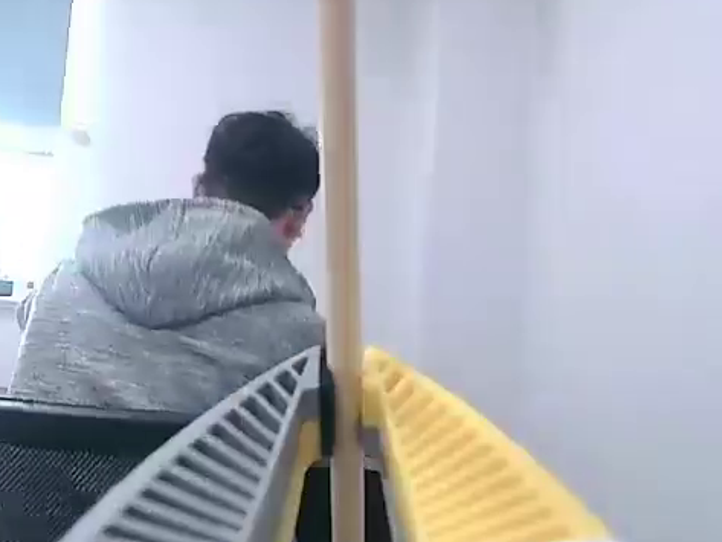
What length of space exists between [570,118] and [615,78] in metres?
0.138

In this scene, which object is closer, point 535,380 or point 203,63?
point 535,380

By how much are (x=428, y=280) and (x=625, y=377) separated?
1.809 feet

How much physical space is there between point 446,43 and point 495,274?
1.728 ft

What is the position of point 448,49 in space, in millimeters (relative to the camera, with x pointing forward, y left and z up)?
(1528, -195, 495)

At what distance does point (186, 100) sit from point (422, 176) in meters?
0.661

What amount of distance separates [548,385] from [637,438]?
25.5 cm

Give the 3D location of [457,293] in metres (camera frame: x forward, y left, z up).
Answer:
(1.528, -0.212, -0.050)

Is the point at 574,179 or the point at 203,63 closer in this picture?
the point at 574,179

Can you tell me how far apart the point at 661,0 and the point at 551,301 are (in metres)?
0.551

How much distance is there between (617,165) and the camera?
1.135 m

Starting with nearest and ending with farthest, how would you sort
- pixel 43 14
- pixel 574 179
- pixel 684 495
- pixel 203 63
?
pixel 684 495
pixel 574 179
pixel 203 63
pixel 43 14

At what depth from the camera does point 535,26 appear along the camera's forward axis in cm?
139.2

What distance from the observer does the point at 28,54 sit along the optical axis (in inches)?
88.23

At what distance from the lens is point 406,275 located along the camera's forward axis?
1.595 metres

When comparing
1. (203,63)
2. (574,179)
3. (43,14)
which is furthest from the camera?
(43,14)

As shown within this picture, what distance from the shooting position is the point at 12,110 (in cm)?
225.1

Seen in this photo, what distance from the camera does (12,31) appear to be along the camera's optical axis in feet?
7.376

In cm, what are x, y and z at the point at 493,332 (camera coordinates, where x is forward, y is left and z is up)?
(147.0, -28.1, -12.9)

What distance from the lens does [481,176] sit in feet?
4.951

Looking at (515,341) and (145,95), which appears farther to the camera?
(145,95)

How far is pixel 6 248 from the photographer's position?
2.267 meters

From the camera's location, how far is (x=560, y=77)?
51.44 inches
